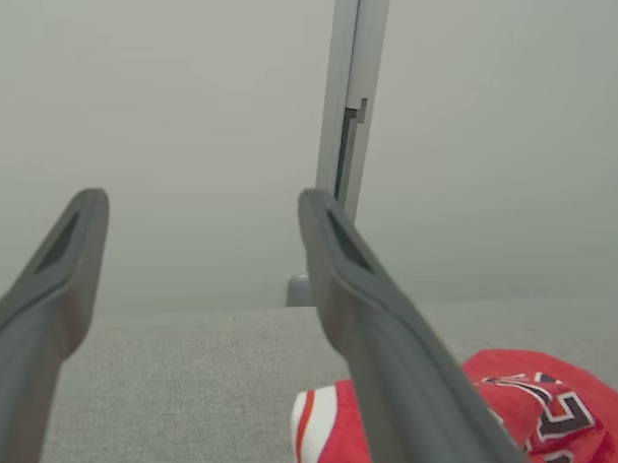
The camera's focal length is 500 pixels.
The point at <6, 322> lies at roughly 7 cm from the camera.
The estimated depth of the point at <100, 14> from the camera is 53 cm.
Looking at the point at <178, 316> and the point at <556, 277>, what sits nearer the lens is the point at <178, 316>.
Looking through the camera, the point at <239, 161> is about 66 cm away.
The camera depth at the point at <296, 353> is 39 cm.
Seen from the camera, the point at <473, 143> lies at a depth of 74 cm.
